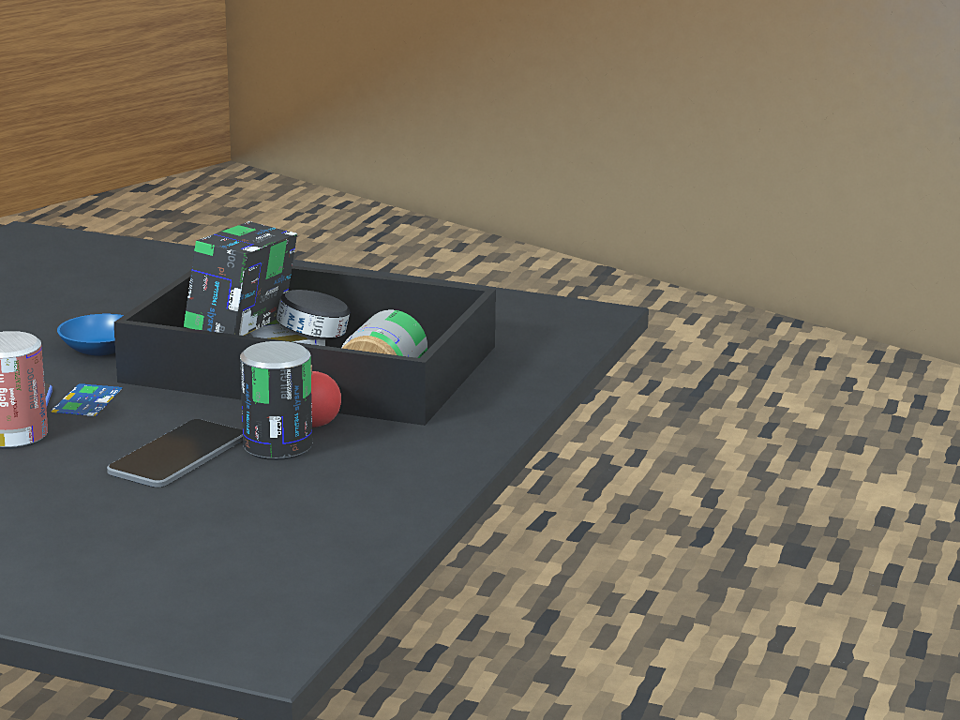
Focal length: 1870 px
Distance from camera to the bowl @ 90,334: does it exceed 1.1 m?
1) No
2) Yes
2
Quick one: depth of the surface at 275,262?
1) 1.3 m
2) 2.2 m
2
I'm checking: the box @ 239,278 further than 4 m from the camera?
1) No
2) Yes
1
